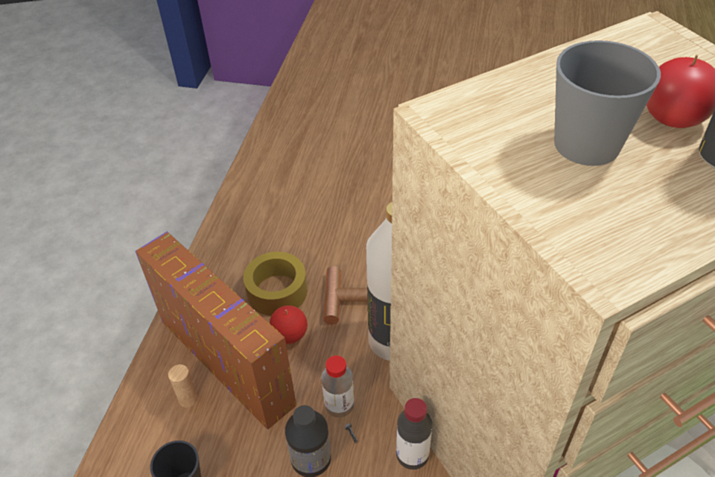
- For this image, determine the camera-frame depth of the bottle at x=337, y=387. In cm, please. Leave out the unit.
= 104.4
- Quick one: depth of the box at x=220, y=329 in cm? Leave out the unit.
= 99.4
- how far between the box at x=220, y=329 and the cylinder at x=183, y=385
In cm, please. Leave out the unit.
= 14.8
